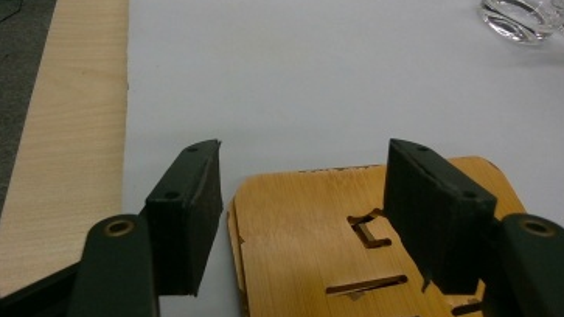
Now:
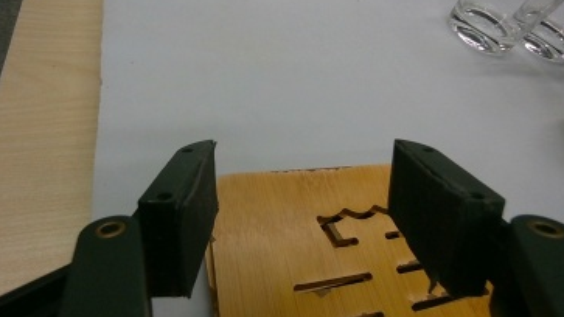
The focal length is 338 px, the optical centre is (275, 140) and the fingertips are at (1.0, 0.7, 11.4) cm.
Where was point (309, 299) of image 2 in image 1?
[342, 302]
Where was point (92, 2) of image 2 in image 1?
[118, 10]
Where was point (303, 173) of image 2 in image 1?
[331, 172]
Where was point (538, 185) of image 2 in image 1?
out of view
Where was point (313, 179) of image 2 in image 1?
[342, 178]
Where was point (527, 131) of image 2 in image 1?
out of view
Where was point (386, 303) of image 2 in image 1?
[423, 307]
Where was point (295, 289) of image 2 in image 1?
[327, 292]
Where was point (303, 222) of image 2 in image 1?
[333, 223]
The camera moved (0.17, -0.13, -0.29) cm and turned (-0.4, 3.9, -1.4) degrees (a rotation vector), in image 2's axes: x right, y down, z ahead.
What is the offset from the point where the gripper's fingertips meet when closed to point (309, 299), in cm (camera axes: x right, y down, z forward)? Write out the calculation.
In image 1: (342, 302)
Lens distortion: small
Without the rotation = (342, 302) rotated by (0.4, -3.9, 1.4) degrees = (314, 299)
Parallax in x = 314 - 309 = 5 px, too small to triangulate
Depth by eye ≈ 13.2 cm
Right of the camera = (x - centre x) × depth / focal length = (309 - 275) × 13.2 / 338 = 1.3 cm
Down from the camera = (y - centre y) × depth / focal length = (299 - 140) × 13.2 / 338 = 6.2 cm
From the fingertips = (right, down, depth) - fingertips = (1.3, 6.2, 13.2) - (1.0, 0.7, 11.4) = (0.3, 5.5, 1.8) cm
Is that point where the fingertips would close? no
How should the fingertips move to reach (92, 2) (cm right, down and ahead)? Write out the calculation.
In image 1: (118, 10)
Lens distortion: small
Without the rotation = (118, 10) rotated by (0.4, -3.9, 1.4) degrees = (92, -2)
Parallax in y = -2 - 2 = -4 px, too small to triangulate
Depth by eye ≈ 24.7 cm
Right of the camera ≈ -13.5 cm
Down from the camera ≈ -10.2 cm
From the fingertips = (right, down, depth) - fingertips = (-13.5, -10.2, 24.7) - (1.0, 0.7, 11.4) = (-14.5, -10.9, 13.3) cm
Is that point where the fingertips would close? no
